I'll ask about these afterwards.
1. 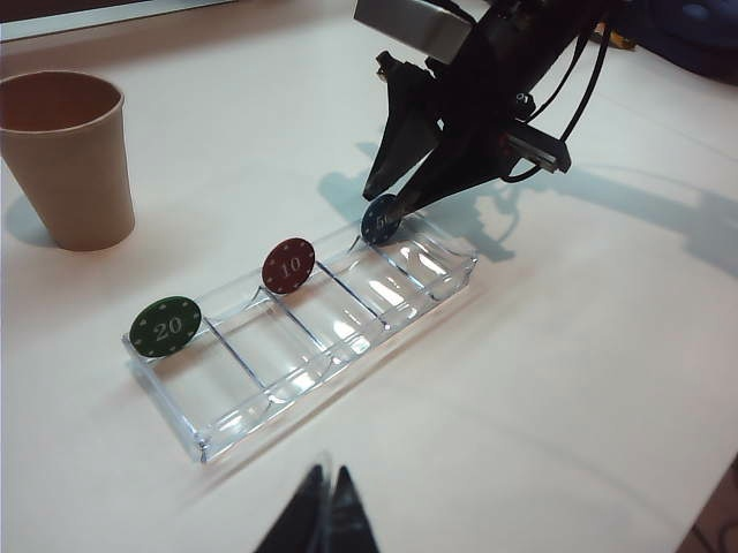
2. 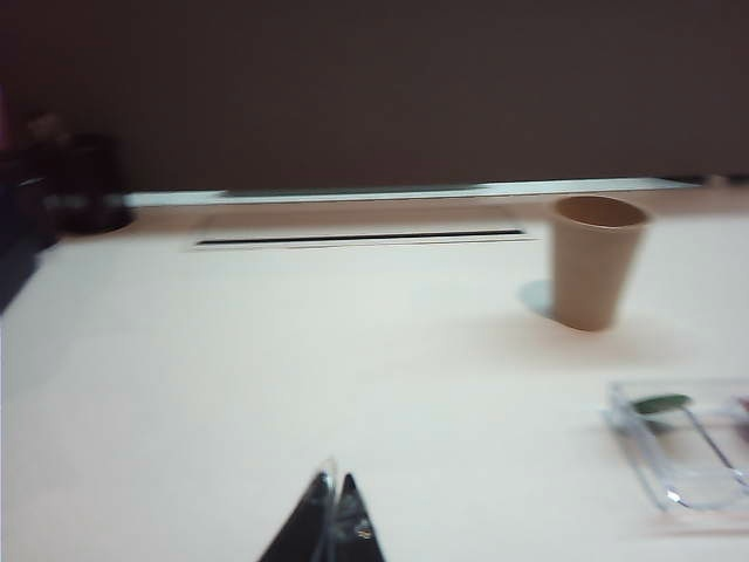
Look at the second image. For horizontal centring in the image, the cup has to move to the left.
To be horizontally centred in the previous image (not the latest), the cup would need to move right.
